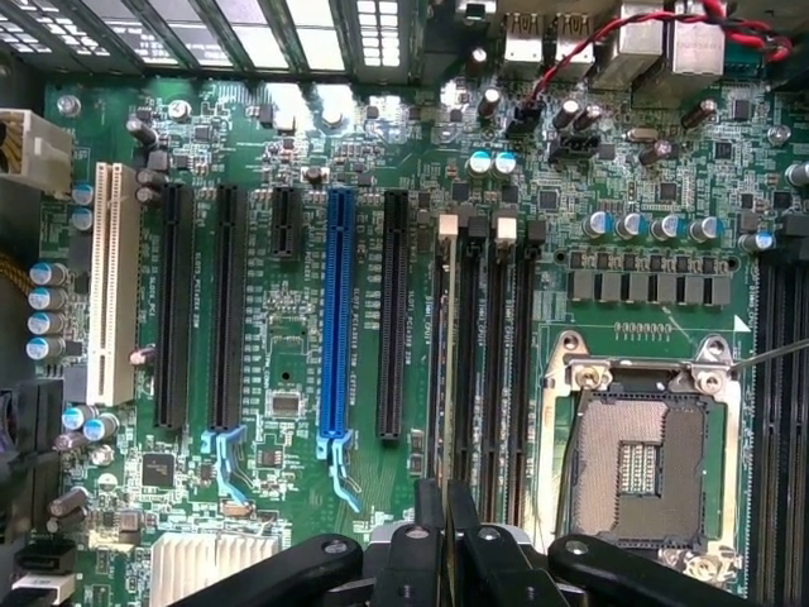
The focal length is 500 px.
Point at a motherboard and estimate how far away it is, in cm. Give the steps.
Pixel: (316, 297)
Endpoints: (32, 342), (754, 342)
Apparent size = 754 − 32 = 722 px
Real size ≈ 27.0 cm
Distance = focal length × real size ÷ apparent size = 500 × 27.0 ÷ 722 = 18.7 cm
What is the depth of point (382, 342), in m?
0.185
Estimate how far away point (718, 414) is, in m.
0.189
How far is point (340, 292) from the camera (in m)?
0.180
